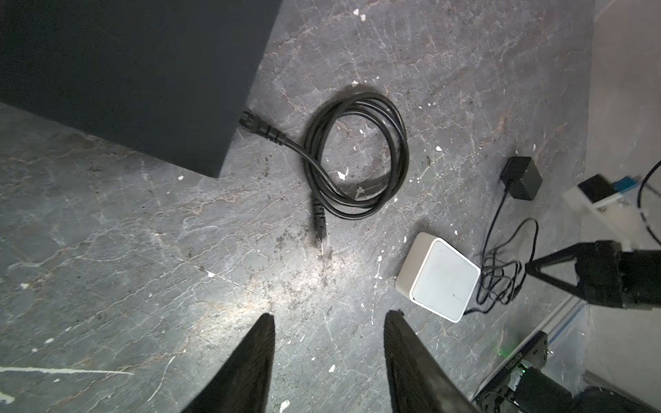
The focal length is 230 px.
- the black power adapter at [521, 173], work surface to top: 2.5 centimeters
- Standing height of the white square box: 2.2 centimeters
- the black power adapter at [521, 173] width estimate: 4.6 centimeters
